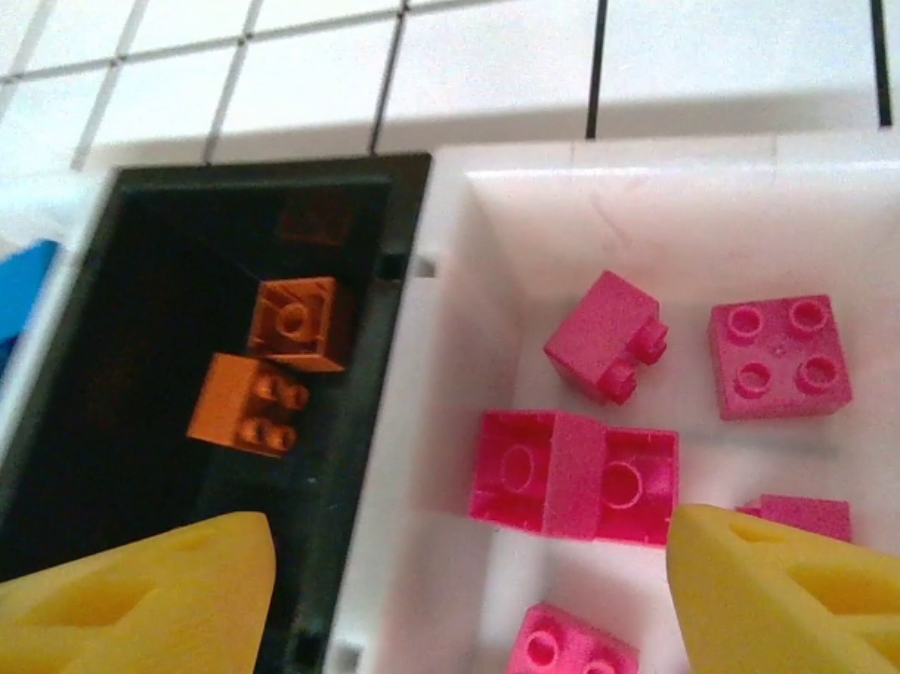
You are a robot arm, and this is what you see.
Ignoring the half of the frame that the small orange-brown plastic brick at (249,401) is missing from, which half remains to look at, right or left?
1) left 2) right

1)

With 12 o'clock as straight ahead, which is closer to the direction of the small orange-brown plastic brick at (249,401) for a viewer in front of the camera looking back at it: 9 o'clock or 3 o'clock?
1) 9 o'clock 2) 3 o'clock

2)

